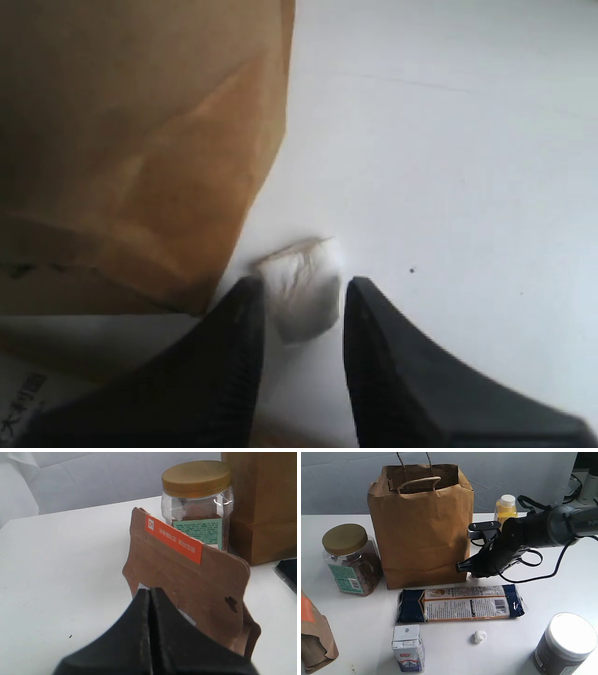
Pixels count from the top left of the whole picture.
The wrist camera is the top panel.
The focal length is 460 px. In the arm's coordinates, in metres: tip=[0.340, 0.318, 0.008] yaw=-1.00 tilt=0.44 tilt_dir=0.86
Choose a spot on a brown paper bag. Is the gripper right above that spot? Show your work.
Brown paper bag: pixel (131, 141)
Where the gripper would land: (310, 321)
Error right in the picture ~ -0.023 m
Error up in the picture ~ 0.040 m
Picture right, in the arm's axes = (cos(yaw), sin(yaw)) = (cos(-1.00), sin(-1.00)) = (0.540, -0.841)
Picture up, in the arm's axes = (-sin(yaw), cos(yaw)) = (0.841, 0.540)
Move = error right * picture right + error up * picture up = -0.023 * (0.540, -0.841) + 0.040 * (0.841, 0.540) = (0.021, 0.041) m
New position = tip + move = (0.340, 0.318) + (0.021, 0.041) = (0.361, 0.359) m
Length of the move = sqrt(0.021**2 + 0.041**2) = 0.046 m
Lined up (within 0.02 m)? 0.046 >= 0.02, so no
